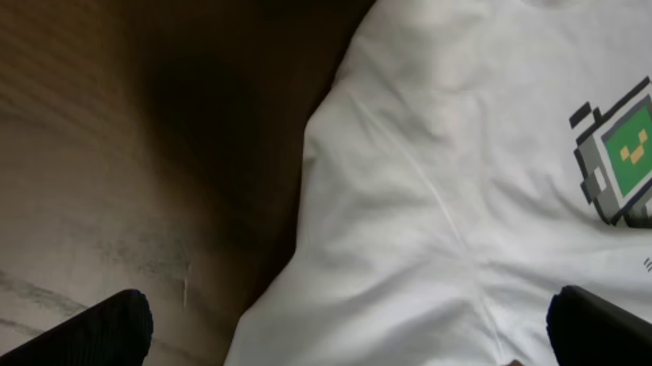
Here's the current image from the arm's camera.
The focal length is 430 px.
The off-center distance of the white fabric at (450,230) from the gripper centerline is 64 mm right.
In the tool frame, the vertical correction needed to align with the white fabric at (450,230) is 90 mm down.
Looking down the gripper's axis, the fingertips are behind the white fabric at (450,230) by 157 mm.
